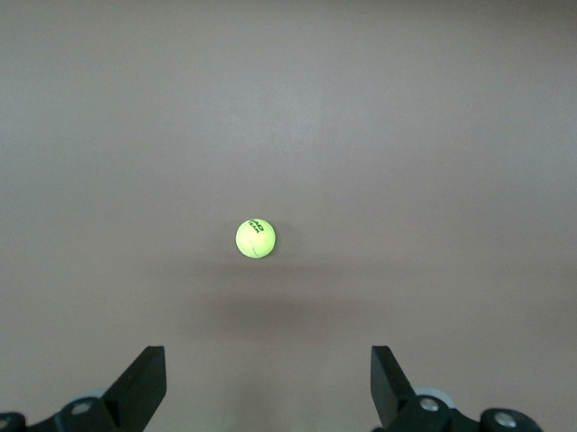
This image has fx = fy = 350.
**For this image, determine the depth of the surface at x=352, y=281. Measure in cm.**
62.6

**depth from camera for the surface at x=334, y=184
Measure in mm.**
605

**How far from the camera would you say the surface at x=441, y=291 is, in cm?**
62.7

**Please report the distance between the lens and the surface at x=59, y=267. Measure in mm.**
625

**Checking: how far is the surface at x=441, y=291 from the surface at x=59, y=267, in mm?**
689

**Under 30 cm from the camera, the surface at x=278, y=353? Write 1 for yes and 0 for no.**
0

